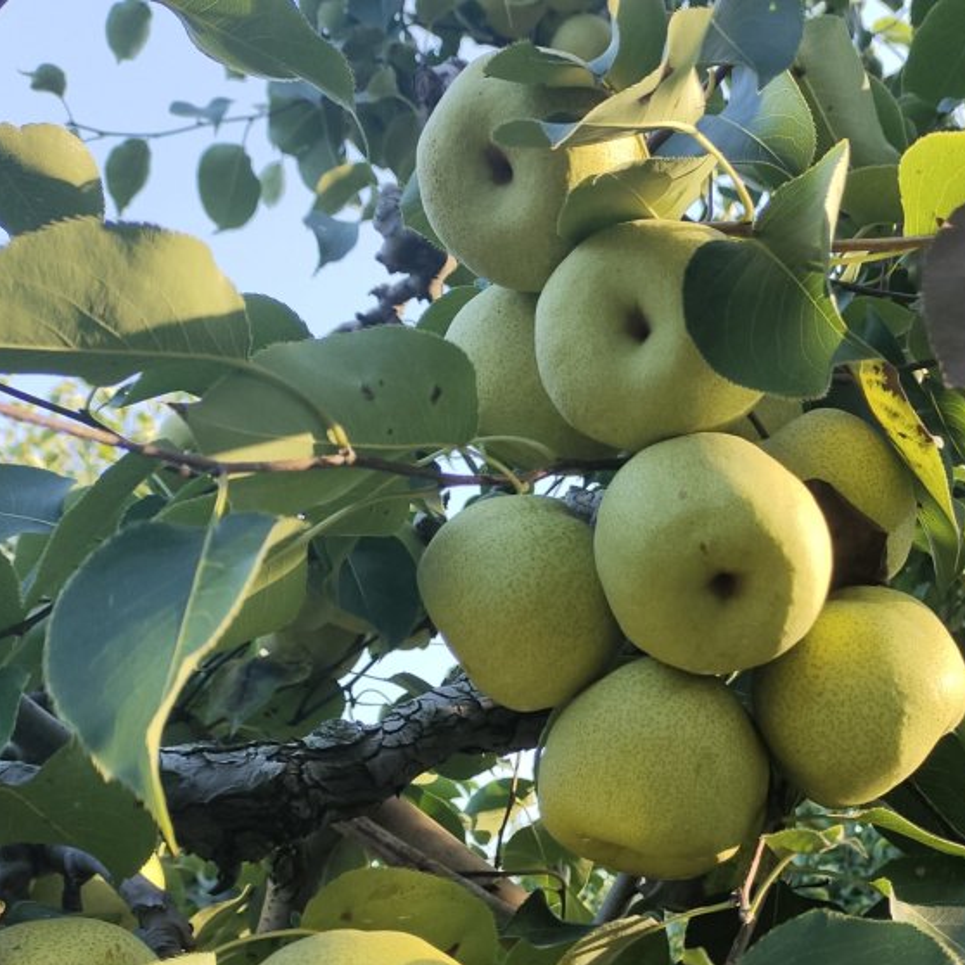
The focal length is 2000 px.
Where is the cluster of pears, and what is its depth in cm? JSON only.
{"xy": [659, 523], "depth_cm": 64.8}
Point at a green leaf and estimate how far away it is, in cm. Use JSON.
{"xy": [146, 639], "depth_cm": 53.2}
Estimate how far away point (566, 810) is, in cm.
68.8
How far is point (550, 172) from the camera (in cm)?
70.8
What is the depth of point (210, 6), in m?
0.777
